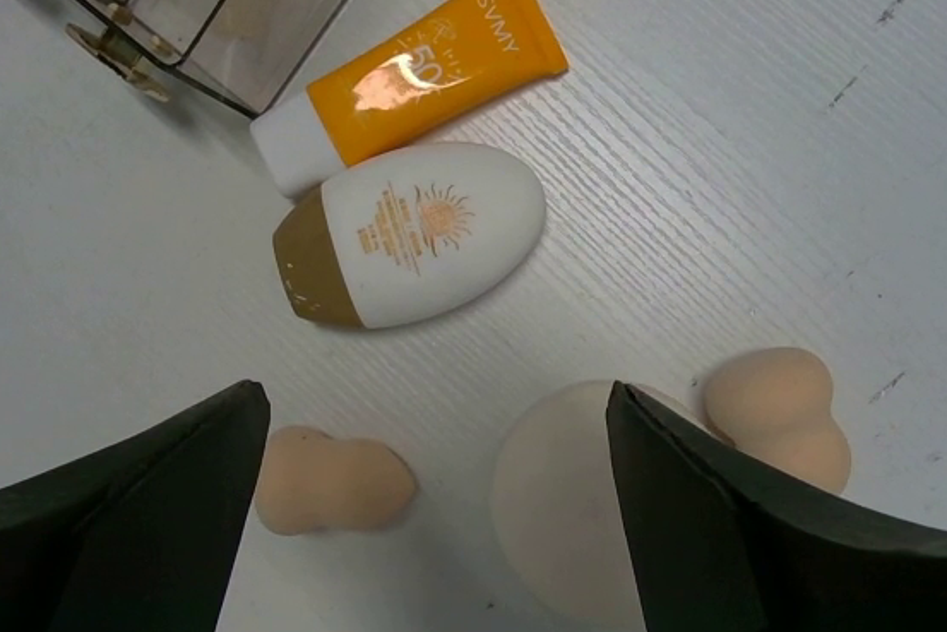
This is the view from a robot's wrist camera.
After a quarter turn counterclockwise, is the round pale puff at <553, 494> above or below the white oval bottle at <401, 238>?
=> above
If you listed the objects in the order a Hebrew reader scans a line, which comes last, the white oval bottle at <401, 238> or the round pale puff?
=> the white oval bottle
After mirroring the image left-to-right, which would appear higher, the round pale puff or the white oval bottle at <401, 238>?
=> the white oval bottle
